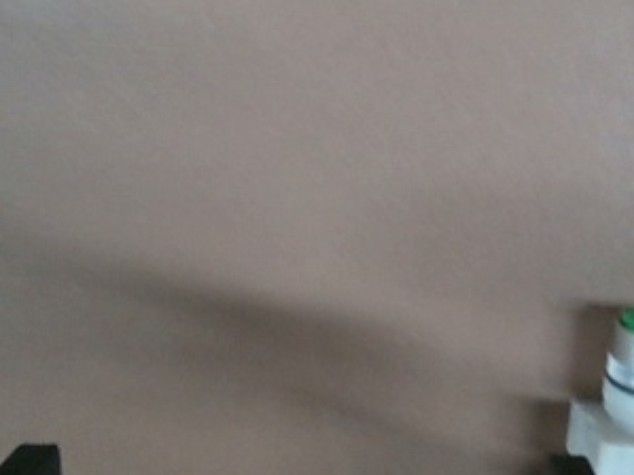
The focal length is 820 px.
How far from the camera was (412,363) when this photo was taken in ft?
0.743

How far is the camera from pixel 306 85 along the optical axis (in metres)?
0.214

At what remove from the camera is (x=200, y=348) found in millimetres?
229

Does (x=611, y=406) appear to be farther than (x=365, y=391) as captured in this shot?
No

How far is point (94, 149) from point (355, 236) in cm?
7.3

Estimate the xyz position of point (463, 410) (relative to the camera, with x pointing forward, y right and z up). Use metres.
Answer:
(0.228, 0.040, -0.047)

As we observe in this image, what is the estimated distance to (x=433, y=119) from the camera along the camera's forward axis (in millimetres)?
214

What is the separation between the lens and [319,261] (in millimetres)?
223

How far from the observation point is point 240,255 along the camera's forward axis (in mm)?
224

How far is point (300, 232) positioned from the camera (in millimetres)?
222

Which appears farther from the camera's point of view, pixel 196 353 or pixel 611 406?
pixel 196 353

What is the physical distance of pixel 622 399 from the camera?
8.04 inches

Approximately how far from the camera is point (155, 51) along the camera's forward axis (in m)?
0.215

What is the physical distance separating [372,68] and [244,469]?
11.6cm

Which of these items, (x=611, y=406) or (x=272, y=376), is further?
(x=272, y=376)

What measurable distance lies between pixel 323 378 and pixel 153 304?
0.051 meters

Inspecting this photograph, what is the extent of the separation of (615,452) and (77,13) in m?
0.176

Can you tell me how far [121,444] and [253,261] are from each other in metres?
0.064

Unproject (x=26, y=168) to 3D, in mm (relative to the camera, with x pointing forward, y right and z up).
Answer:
(223, -78, 19)

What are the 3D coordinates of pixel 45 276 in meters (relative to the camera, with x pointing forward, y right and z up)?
(0.228, -0.074, -0.010)

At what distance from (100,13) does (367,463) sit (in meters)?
0.142
